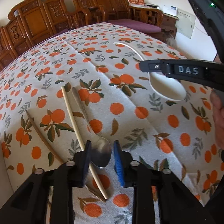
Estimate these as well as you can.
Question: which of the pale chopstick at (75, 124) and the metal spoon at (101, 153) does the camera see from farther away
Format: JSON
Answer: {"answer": "pale chopstick"}

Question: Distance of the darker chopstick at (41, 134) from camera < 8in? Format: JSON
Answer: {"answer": true}

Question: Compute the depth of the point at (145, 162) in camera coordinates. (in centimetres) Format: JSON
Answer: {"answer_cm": 12}

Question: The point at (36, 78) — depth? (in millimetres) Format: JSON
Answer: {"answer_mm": 213}

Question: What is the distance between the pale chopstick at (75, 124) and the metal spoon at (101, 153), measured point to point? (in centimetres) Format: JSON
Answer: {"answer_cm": 6}

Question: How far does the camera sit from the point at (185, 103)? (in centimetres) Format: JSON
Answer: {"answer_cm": 16}

